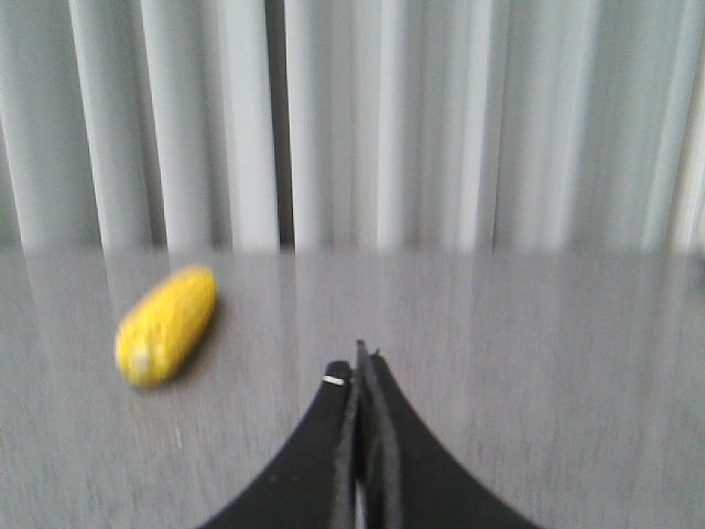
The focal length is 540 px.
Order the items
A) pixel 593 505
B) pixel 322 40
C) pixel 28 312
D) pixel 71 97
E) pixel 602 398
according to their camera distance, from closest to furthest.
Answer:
pixel 593 505, pixel 602 398, pixel 28 312, pixel 322 40, pixel 71 97

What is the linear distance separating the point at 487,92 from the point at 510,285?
0.235 meters

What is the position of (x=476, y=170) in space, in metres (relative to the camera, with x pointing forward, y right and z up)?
(0.690, 0.162, 0.104)

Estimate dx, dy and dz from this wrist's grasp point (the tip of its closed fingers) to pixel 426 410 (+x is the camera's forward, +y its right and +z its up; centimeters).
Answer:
(26.1, 5.1, -7.8)

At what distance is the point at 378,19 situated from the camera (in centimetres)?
63.8

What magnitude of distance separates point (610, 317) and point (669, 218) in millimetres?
294

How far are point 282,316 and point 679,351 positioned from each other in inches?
13.81

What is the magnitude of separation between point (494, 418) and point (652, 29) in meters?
0.534

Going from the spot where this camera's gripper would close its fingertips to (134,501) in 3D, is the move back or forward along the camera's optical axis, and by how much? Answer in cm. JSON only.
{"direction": "forward", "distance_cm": 18.3}

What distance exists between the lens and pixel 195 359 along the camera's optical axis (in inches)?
17.76

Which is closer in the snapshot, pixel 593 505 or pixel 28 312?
pixel 593 505

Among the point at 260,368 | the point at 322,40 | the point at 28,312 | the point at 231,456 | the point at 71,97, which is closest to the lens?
the point at 231,456

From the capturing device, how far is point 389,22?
0.626 m

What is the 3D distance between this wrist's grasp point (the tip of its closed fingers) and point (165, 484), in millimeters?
244

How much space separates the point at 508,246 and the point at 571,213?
90 millimetres

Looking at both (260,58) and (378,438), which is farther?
(260,58)

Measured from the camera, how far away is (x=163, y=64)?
676 millimetres

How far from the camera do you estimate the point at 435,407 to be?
38.1cm

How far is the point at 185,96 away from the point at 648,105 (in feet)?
1.900

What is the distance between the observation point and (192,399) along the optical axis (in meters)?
0.395

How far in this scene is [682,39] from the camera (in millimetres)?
640

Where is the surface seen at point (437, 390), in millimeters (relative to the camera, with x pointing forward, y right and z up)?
(401, 65, -102)

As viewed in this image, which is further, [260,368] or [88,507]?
[260,368]

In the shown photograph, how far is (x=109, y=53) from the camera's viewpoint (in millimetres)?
682

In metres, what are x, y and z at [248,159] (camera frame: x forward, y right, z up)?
(0.696, -0.129, 0.119)

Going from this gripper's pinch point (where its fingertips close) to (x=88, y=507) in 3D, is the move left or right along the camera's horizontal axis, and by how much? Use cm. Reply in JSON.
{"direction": "left", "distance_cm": 14.3}

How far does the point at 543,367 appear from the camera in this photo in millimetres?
433
